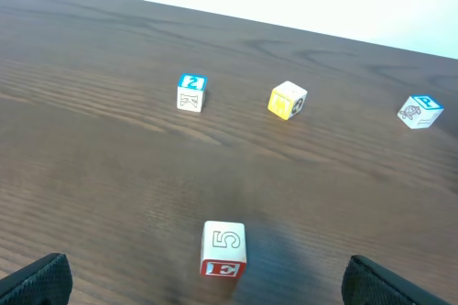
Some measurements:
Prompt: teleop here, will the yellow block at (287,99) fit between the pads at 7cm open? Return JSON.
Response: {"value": true}

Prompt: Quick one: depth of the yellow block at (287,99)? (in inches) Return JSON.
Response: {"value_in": 13.4}

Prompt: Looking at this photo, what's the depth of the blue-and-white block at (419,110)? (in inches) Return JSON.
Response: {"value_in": 13.9}

